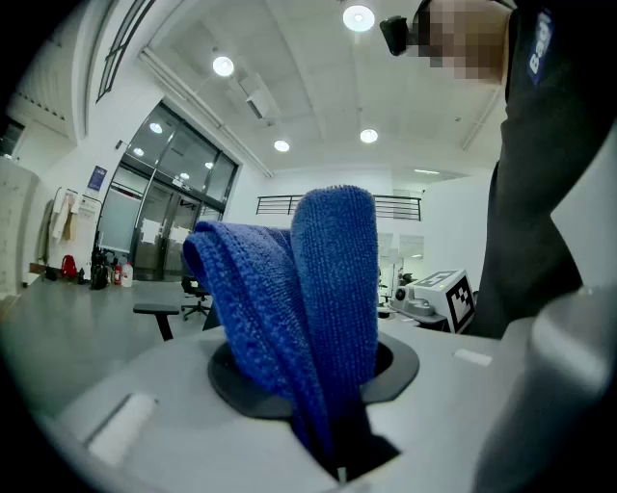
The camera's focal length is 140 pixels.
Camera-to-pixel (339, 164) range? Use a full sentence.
Pixel (339, 164) appears at a camera distance of 4.82 m.

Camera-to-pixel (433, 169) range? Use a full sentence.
Pixel (433, 169) appears at a camera distance of 3.87 m.

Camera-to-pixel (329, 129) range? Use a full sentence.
Pixel (329, 129) appears at a camera distance of 4.05 m.

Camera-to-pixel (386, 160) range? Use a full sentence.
Pixel (386, 160) appears at a camera distance of 4.32 m.

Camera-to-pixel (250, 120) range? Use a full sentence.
Pixel (250, 120) appears at a camera distance of 3.71 m.

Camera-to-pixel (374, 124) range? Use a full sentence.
Pixel (374, 124) appears at a camera distance of 3.56 m.

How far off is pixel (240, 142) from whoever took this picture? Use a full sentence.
From the viewpoint of this photo, pixel (240, 142) is 3.87 m away.

